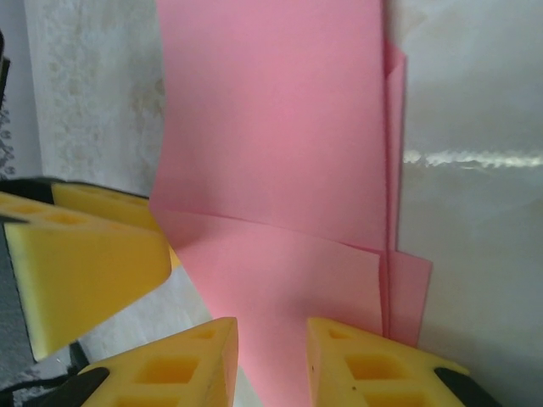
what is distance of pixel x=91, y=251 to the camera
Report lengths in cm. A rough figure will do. about 9 centimeters
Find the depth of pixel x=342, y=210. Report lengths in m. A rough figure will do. about 0.08 meters
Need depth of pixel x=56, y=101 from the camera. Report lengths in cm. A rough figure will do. about 38 centimeters
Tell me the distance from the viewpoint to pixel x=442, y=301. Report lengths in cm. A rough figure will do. about 7 centimeters
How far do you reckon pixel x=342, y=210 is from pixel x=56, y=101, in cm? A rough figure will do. about 41 centimeters
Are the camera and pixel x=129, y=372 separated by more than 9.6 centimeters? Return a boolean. false
